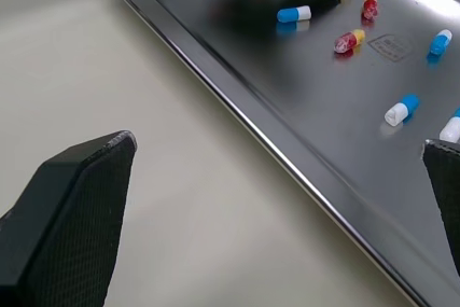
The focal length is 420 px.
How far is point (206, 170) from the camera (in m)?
0.159
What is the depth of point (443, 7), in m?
0.254
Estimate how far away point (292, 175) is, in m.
0.138
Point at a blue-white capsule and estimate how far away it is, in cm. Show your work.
Position in the image: (289, 15)
Edge pixels: (277, 17), (311, 12)
Size in the image = sqrt((311 - 277)**2 + (17 - 12)**2) = 34 px
Actual size ~ 2.0 cm
Distance from the camera = focal length * actual size / size in the image = 420 * 2.0 / 34 = 24.7 cm
